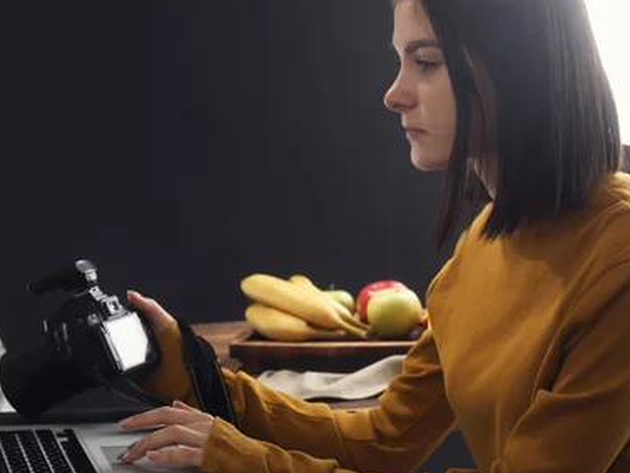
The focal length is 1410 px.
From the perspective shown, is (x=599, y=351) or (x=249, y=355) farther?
(x=249, y=355)

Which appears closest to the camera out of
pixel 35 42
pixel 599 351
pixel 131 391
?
pixel 599 351

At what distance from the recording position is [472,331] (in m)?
1.50

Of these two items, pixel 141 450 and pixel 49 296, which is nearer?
pixel 141 450

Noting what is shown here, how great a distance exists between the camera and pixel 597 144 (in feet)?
4.58

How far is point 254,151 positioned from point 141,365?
4.52ft

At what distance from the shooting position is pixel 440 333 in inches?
62.5

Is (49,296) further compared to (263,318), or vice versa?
(49,296)

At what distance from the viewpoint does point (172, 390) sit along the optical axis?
5.34 feet

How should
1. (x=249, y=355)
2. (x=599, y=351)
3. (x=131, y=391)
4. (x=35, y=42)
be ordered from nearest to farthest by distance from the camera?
(x=599, y=351) < (x=131, y=391) < (x=249, y=355) < (x=35, y=42)

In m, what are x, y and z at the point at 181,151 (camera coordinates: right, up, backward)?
(-0.27, 0.17, -2.89)

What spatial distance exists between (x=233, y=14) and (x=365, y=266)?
1.94ft

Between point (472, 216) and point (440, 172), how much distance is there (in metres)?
1.34

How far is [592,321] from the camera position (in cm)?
132

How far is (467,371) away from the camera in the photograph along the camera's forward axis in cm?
149

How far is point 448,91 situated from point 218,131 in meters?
1.53

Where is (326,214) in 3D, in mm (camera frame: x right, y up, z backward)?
(25, 46, -2950)

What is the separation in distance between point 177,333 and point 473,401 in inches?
14.4

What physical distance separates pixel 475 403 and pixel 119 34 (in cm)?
160

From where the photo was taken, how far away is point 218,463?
1.30 m

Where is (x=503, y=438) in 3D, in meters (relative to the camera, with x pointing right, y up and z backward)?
(0.19, -0.21, -1.44)

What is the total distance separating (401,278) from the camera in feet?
9.82

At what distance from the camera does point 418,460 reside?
1.66 metres
